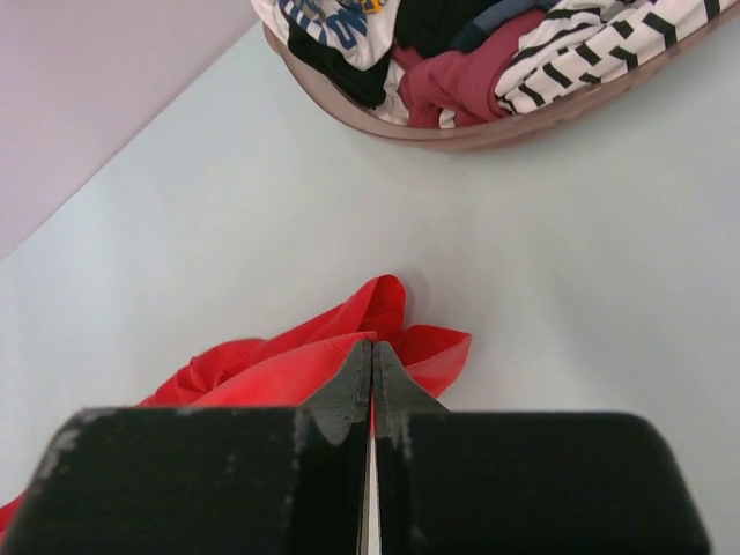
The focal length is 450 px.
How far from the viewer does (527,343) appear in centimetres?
36.1

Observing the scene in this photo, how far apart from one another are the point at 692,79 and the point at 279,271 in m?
0.410

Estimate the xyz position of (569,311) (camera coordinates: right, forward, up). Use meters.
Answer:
(0.156, 0.349, -0.014)

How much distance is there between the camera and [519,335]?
0.365m

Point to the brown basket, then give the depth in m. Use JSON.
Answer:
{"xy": [463, 138], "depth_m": 0.311}

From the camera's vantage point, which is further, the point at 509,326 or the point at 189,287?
the point at 189,287

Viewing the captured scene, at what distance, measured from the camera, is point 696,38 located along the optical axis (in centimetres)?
23.8

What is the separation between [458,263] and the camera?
402 millimetres

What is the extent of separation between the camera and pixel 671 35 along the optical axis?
0.235m

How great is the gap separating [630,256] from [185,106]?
605 millimetres

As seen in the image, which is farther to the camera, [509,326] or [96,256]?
[96,256]

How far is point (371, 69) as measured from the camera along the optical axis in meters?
0.369

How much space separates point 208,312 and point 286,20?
1.101 ft

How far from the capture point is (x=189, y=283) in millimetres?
580

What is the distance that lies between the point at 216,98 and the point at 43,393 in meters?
0.532

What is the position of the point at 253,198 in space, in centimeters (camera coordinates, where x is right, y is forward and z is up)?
(-13.9, 54.7, 11.5)

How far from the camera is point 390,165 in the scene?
455mm
